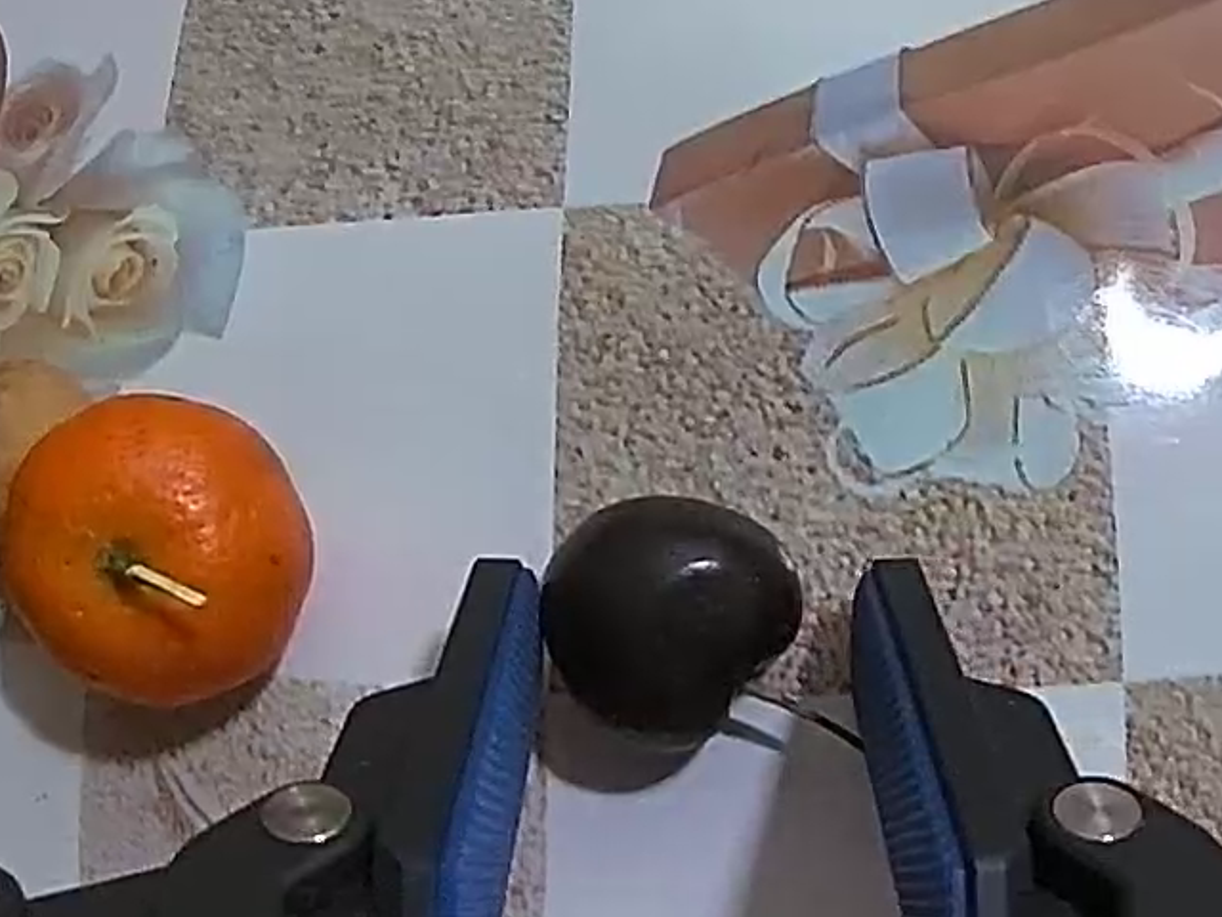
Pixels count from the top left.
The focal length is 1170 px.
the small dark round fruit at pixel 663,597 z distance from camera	5 inches.
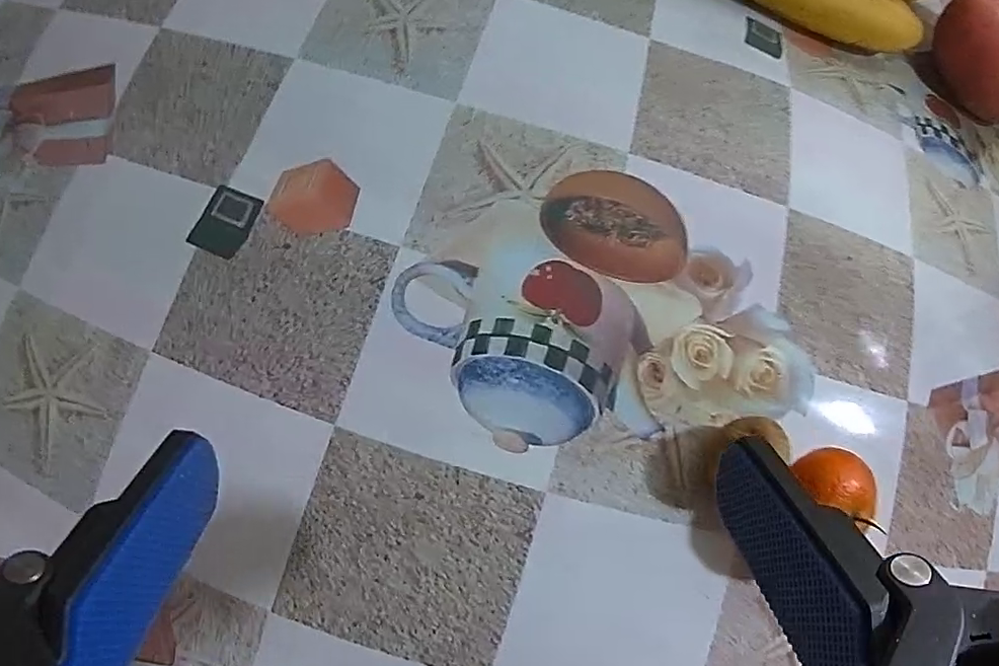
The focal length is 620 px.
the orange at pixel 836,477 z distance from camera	6 inches.
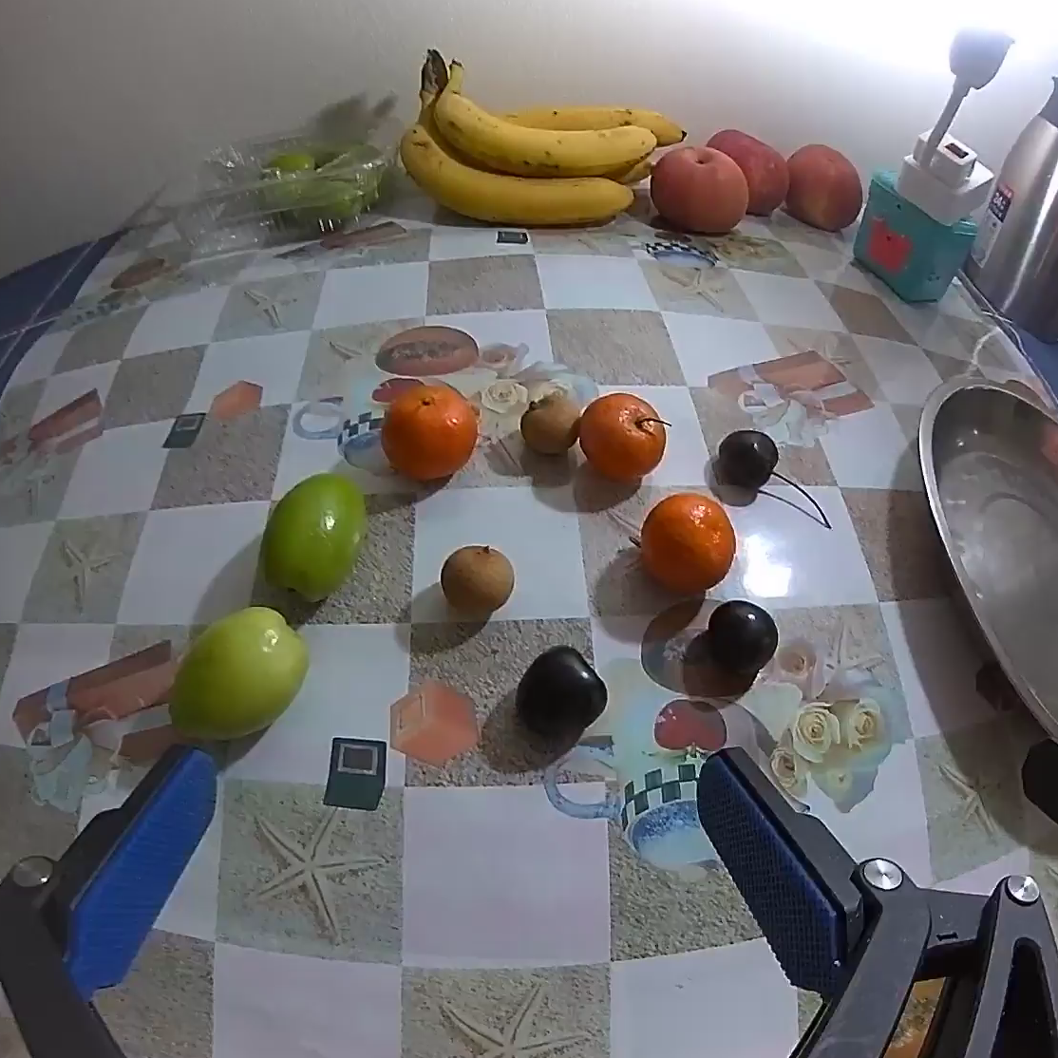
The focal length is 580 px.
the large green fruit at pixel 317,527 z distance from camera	8 inches.
